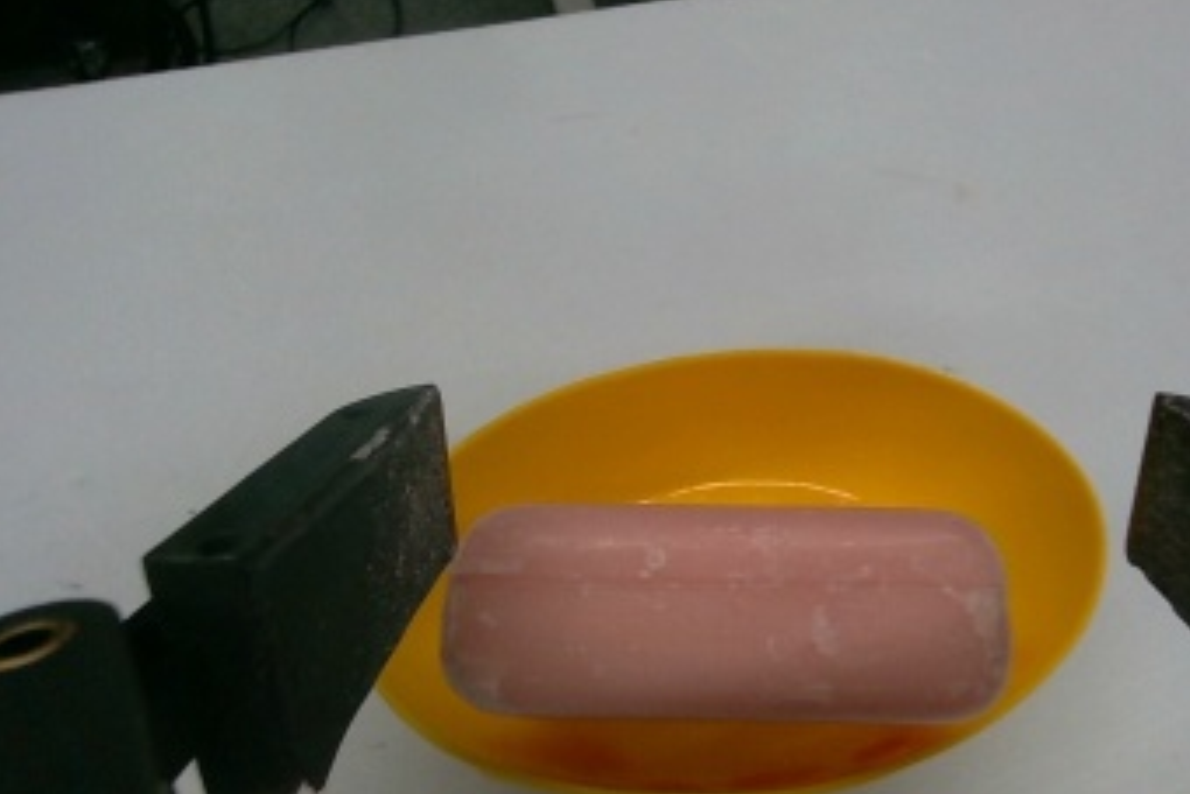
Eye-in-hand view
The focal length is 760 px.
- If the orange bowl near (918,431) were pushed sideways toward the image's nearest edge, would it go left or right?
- right
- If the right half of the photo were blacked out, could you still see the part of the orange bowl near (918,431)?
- no
